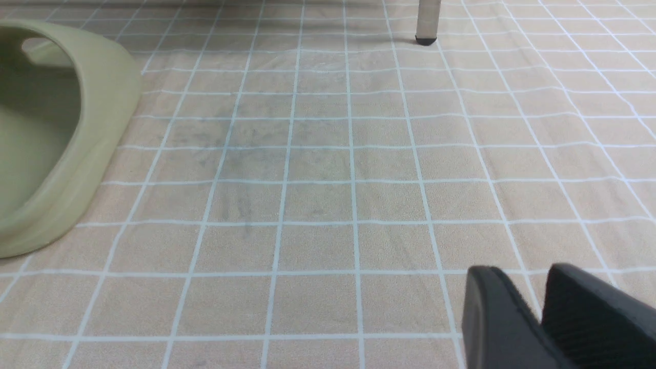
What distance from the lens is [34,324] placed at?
10.93 inches

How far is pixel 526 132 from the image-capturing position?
1.319 feet

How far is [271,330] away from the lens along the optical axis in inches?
10.57

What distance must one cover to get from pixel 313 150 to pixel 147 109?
171mm

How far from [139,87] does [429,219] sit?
0.937ft

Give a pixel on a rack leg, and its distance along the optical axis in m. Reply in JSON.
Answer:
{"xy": [428, 21], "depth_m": 0.513}

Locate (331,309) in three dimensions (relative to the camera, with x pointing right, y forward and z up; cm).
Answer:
(-0.4, 27.7, -7.0)

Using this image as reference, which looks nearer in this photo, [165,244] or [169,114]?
[165,244]

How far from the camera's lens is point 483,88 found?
17.90 inches

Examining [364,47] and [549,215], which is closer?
[549,215]

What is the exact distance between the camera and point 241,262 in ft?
1.00

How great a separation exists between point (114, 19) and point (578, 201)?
0.57 meters

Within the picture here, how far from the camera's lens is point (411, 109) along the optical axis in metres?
0.43

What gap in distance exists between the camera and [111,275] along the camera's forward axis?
0.988ft

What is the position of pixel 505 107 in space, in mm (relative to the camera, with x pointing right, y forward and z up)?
(154, 430, 79)

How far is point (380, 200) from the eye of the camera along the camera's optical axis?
0.34 metres

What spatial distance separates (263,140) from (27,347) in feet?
0.72

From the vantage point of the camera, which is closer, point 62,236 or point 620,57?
point 62,236
